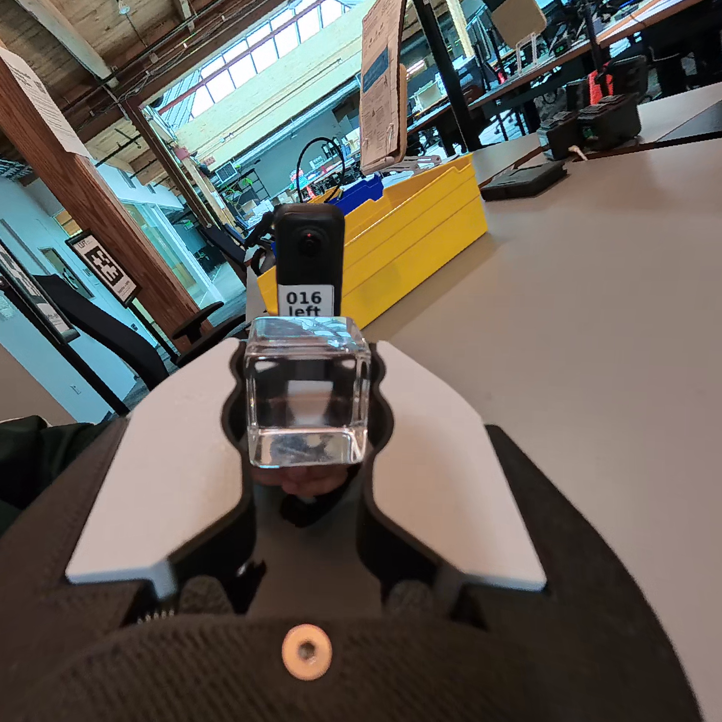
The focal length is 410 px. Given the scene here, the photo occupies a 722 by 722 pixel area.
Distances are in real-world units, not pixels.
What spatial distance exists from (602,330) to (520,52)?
9.849 feet

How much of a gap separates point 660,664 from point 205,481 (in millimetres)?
72

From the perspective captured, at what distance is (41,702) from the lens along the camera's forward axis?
0.041 m

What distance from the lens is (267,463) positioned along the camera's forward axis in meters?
0.125

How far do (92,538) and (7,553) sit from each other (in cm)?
1.3

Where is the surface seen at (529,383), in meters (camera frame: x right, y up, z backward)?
(0.112, -0.015, -0.299)

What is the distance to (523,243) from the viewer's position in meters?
0.505

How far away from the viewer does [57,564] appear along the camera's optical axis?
5.7 centimetres

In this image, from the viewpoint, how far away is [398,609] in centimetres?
5.9

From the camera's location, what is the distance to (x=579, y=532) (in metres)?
0.075

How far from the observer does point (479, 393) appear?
0.315 metres

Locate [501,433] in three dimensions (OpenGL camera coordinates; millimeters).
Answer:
(30, -16, -96)

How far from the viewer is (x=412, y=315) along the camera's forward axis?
1.608 ft

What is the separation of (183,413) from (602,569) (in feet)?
0.275

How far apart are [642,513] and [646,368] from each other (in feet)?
0.333

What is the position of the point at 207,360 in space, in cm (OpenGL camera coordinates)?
(-4.3, 0.0, -11.0)

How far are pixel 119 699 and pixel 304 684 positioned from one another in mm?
21

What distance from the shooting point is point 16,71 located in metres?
1.428
